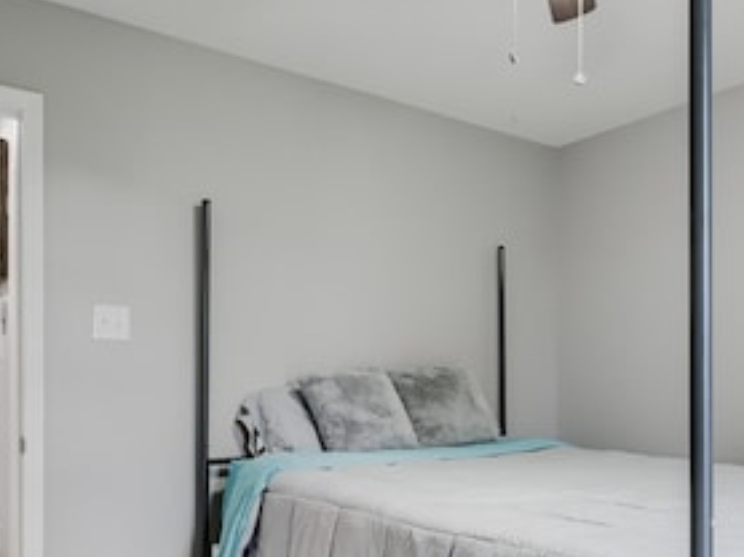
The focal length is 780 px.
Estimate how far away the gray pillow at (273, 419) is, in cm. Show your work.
Edge pixels: (234, 421), (312, 421)
True span: about 30.5 cm
Span in pixels = 312 - 234 = 78 px
Depth = focal length * true span / span in pixels = 780 * 30.5 / 78 = 305.0 cm
